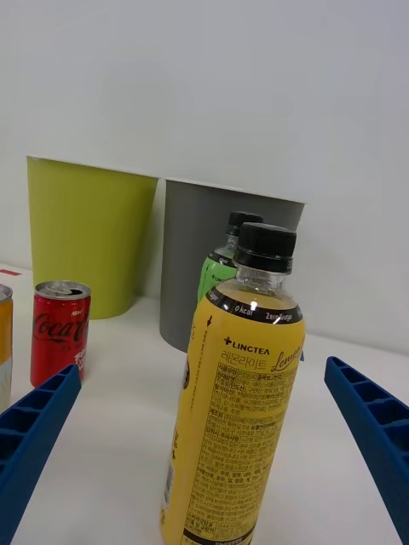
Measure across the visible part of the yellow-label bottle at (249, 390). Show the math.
Real size ~ 5.7 cm
Endpoints: (185, 379), (289, 397)
Size in the image = sqrt((289 - 185)**2 + (397 - 379)**2) = 106 px
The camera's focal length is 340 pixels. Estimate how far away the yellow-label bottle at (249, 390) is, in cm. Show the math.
Depth = focal length * real size / size in the image = 340 * 5.7 / 106 = 18.3 cm
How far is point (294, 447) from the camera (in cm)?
31.9
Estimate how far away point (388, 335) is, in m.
0.591
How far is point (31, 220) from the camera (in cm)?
48.6
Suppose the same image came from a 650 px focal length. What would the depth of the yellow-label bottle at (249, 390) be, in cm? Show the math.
Depth = focal length * real size / size in the image = 650 * 5.7 / 106 = 35.0 cm
